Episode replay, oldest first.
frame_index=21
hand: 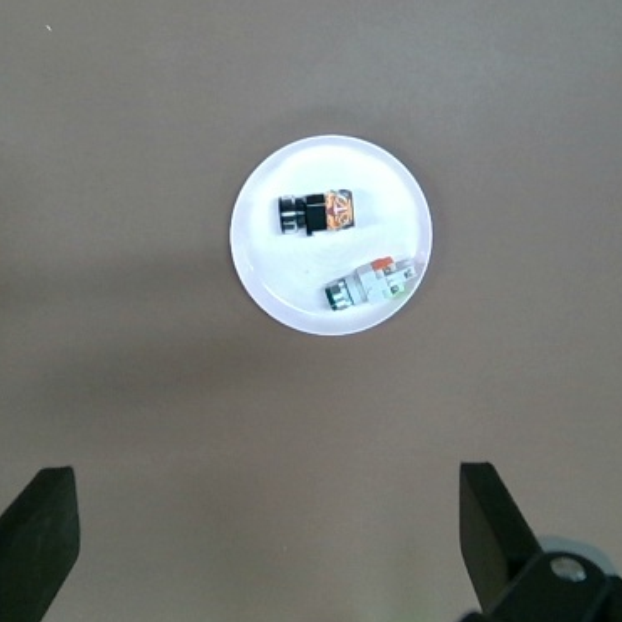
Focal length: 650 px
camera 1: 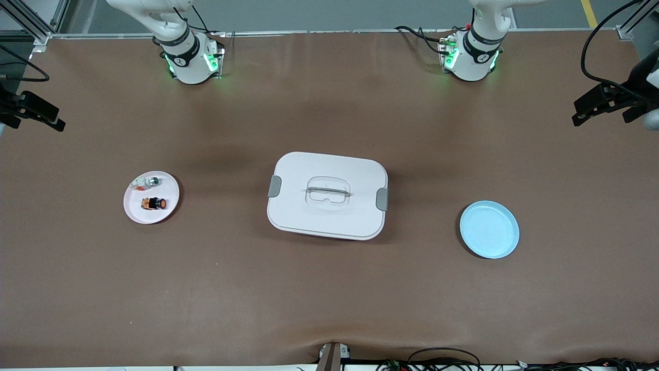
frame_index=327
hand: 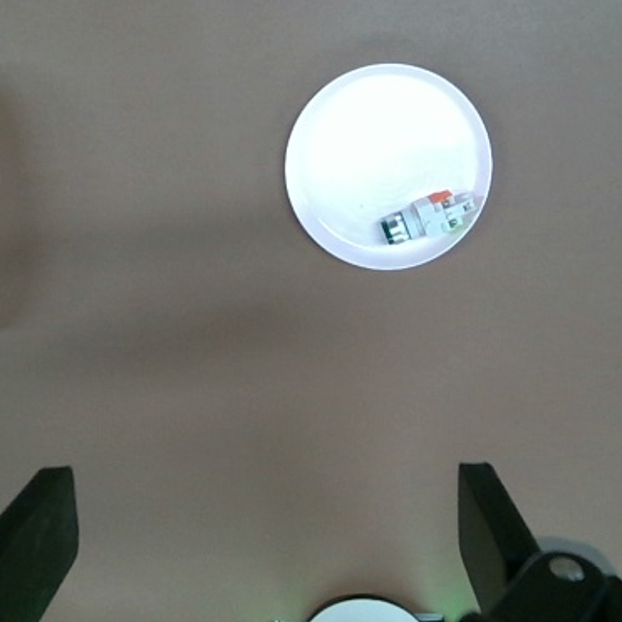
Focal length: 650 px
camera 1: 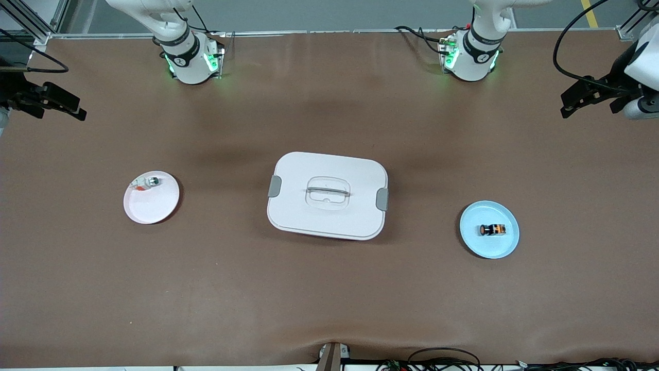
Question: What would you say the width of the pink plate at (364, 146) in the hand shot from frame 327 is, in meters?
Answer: 0.187 m.

